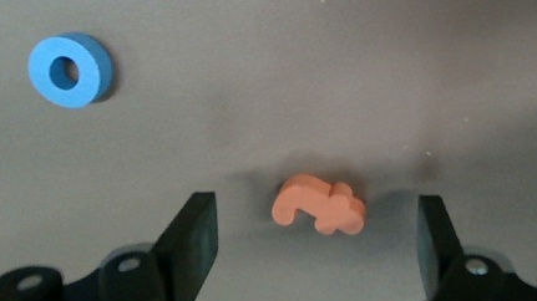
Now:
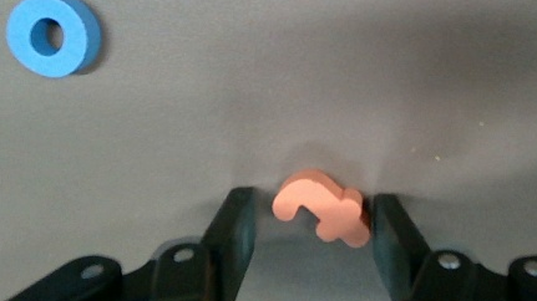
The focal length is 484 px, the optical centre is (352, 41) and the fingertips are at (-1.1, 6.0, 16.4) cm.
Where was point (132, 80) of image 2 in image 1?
[144, 103]
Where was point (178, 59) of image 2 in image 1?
[183, 81]
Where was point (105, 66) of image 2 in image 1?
[118, 94]
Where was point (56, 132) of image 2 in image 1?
[83, 154]
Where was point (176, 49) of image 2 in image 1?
[180, 73]
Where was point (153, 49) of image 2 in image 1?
[160, 74]
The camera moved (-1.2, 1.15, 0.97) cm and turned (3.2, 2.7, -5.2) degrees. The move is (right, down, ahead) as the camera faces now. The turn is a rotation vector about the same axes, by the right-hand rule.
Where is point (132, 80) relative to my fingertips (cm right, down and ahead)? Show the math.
In image 1: (144, 103)
Lens distortion: small
With the camera's turn undone = (144, 103) rotated by (-3.2, -2.7, 5.2) degrees = (108, 112)
Parallax in y = 112 - 80 = 32 px
Pixels from centre = 112 - 41 = 71 px
Depth = (focal length · move down - pixels from centre · move ahead) / parallax = (484 · 1.15 - 71 · 0.97) / 32 = (556.6 - 68.87) / 32 = 487.73 / 32 = 15.2 cm
Right of the camera = (x - centre x) · depth / focal length = (132 - 352) · 15.2 / 484 = -6.9 cm
Down from the camera = (y - centre y) · depth / focal length = (80 - 41) · 15.2 / 484 = 1.2 cm
From the fingertips = (right, down, depth) - fingertips = (-6.9, 1.2, 15.2) - (-1.1, 6.0, 16.4) = (-5.8, -4.8, -1.2) cm
Would closing now pinch that exact spot? no
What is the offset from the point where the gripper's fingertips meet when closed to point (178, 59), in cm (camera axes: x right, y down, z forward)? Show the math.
In image 1: (183, 81)
Lens distortion: small
With the camera's turn undone = (183, 81) rotated by (-3.2, -2.7, 5.2) degrees = (152, 92)
Parallax in y = 92 - 59 = 33 px
Pixels from centre = 92 - 41 = 51 px
Depth = (focal length · move down - pixels from centre · move ahead) / parallax = (484 · 1.15 - 51 · 0.97) / 33 = (556.6 - 49.47) / 33 = 507.13 / 33 = 15.4 cm
Right of the camera = (x - centre x) · depth / focal length = (178 - 352) · 15.4 / 484 = -5.5 cm
Down from the camera = (y - centre y) · depth / focal length = (59 - 41) · 15.4 / 484 = 0.6 cm
From the fingertips = (right, down, depth) - fingertips = (-5.5, 0.6, 15.4) - (-1.1, 6.0, 16.4) = (-4.4, -5.4, -1.0) cm
Would closing now pinch that exact spot? no
